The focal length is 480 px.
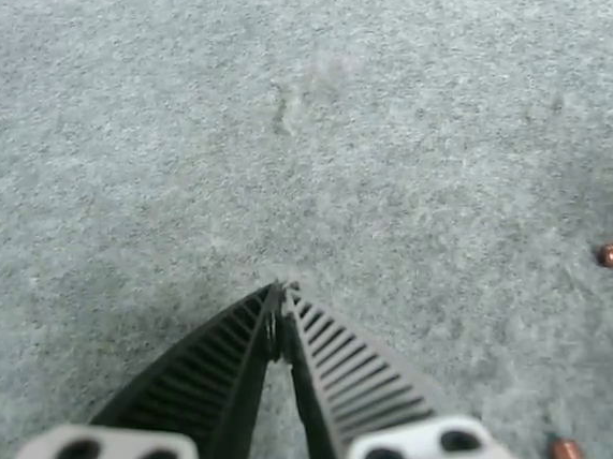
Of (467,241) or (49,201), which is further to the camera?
(49,201)

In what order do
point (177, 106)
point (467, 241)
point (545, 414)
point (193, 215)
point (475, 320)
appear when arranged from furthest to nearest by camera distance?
1. point (177, 106)
2. point (193, 215)
3. point (467, 241)
4. point (475, 320)
5. point (545, 414)

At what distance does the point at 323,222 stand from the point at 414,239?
4.3 centimetres

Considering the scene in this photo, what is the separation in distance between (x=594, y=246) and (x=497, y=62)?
0.419 feet

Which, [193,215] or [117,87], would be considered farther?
[117,87]

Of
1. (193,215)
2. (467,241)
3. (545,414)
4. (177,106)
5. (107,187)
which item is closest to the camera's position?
(545,414)

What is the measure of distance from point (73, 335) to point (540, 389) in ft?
0.621

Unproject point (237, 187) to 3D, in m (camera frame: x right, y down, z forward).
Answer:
(-0.036, -0.022, 0.250)

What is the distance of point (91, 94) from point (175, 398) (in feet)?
0.939

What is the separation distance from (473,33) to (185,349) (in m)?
0.274

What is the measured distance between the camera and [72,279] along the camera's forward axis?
0.232 meters

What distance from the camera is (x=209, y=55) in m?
0.326

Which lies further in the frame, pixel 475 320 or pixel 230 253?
pixel 230 253

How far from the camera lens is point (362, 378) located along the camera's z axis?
92 millimetres

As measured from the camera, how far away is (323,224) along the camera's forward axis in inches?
8.96

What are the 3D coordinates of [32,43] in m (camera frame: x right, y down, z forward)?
(-0.211, -0.144, 0.371)

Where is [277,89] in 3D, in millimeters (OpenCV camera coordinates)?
(-18, -85, 293)

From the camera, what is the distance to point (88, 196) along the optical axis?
0.864 feet

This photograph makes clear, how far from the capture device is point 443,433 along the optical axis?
0.074 meters

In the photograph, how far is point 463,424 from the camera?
0.247ft

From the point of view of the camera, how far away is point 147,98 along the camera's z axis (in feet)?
1.011

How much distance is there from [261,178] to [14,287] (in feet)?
0.429

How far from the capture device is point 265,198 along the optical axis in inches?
9.54
